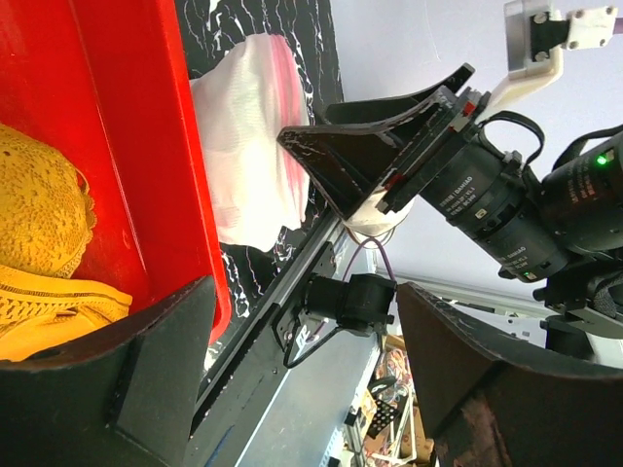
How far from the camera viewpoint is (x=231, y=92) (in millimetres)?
260

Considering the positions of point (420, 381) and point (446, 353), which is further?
point (420, 381)

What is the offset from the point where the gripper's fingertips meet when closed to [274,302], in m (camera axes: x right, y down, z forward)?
(-0.054, 0.074, 0.397)

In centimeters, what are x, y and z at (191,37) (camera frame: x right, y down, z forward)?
(-11.2, -18.4, 34.6)

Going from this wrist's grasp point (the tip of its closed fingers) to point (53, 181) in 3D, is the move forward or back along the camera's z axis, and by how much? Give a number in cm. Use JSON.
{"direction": "forward", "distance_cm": 3.8}

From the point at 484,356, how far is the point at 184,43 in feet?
1.194

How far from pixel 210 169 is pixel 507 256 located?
0.219 metres

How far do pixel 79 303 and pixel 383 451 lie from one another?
346.6 cm

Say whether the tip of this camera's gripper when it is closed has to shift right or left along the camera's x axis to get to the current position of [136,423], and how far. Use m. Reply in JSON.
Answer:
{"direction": "left", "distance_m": 0.036}

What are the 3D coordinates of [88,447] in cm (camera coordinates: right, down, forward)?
(-4.0, 3.7, 6.6)

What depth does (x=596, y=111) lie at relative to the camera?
565mm

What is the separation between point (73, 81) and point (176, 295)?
0.726 ft

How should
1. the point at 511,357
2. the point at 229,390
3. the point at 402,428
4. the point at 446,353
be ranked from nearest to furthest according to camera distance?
the point at 511,357
the point at 446,353
the point at 229,390
the point at 402,428

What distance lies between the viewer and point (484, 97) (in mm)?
227

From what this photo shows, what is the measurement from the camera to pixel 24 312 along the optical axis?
0.163 metres

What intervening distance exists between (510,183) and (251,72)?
0.188 metres

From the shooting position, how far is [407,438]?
3409mm

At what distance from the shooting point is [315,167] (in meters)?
0.271

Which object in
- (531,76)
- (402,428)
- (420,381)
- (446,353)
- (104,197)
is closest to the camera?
(446,353)

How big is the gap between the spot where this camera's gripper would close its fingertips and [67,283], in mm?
128

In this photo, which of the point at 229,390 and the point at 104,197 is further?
the point at 229,390

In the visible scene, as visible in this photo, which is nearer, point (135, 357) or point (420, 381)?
point (135, 357)

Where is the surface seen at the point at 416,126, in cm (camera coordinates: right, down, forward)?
(6.1, -6.5, 22.2)

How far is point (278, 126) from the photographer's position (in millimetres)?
278

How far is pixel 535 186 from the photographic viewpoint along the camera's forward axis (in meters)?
0.239

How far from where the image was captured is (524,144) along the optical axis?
637mm

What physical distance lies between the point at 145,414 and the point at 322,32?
58.8 cm
